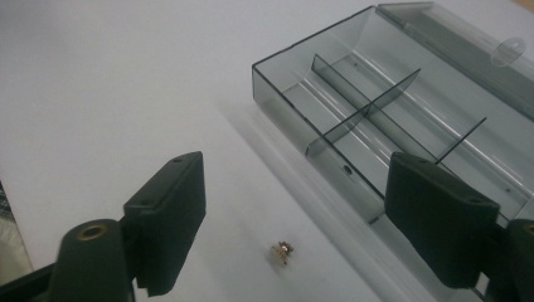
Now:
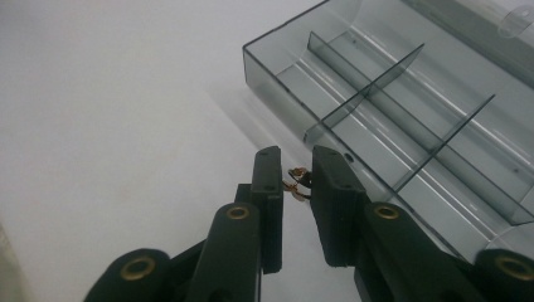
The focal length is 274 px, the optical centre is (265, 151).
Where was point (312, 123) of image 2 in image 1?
[315, 138]
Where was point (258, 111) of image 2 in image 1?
[264, 125]
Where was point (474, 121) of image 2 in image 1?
[466, 141]
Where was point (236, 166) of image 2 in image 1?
[240, 176]
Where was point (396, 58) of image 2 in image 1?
[394, 81]
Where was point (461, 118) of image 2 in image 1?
[455, 139]
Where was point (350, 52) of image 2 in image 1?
[352, 74]
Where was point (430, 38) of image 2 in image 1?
[426, 64]
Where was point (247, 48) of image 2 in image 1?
[256, 67]
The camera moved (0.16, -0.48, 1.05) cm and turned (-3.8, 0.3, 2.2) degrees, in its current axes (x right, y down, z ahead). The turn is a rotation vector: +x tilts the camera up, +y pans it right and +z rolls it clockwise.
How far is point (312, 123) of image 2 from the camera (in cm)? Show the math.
Match in image 1: (315, 138)
Lens distortion: small
Corrected for the turn = (315, 138) rotated by (3.8, -0.3, -2.2) degrees = (313, 118)
Shift in y = 118 - 123 = -5 px, too small to triangulate
Depth by eye ~ 15.1 cm
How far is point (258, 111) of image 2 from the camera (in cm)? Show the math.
Match in image 1: (264, 125)
Lens distortion: small
Corrected for the turn = (264, 125) rotated by (3.8, -0.3, -2.2) degrees = (261, 107)
Shift in y = 107 - 111 = -4 px, too small to triangulate
Depth by eye ~ 19.6 cm
